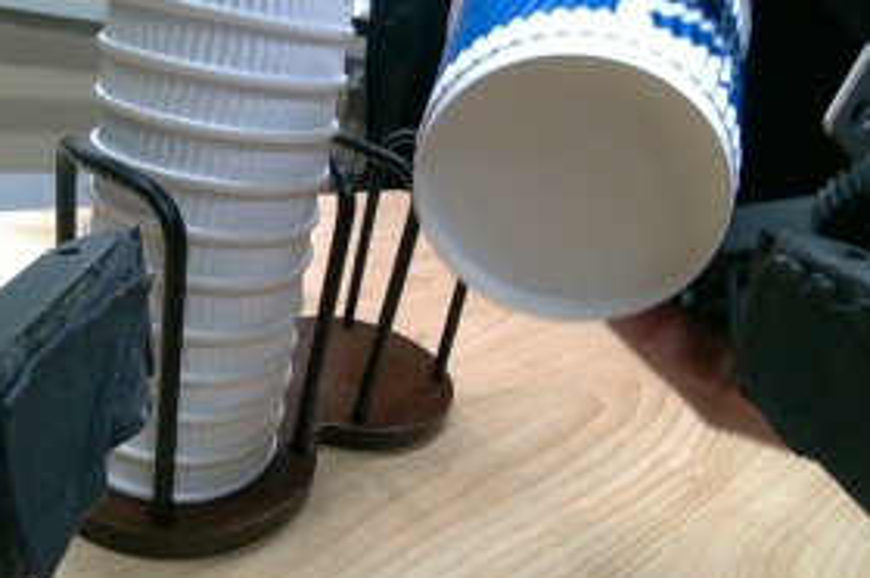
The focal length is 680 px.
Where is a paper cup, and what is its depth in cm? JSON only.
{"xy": [579, 150], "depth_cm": 11.6}
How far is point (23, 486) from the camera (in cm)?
6.6
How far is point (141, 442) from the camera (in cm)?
22.5
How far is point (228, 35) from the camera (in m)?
0.183
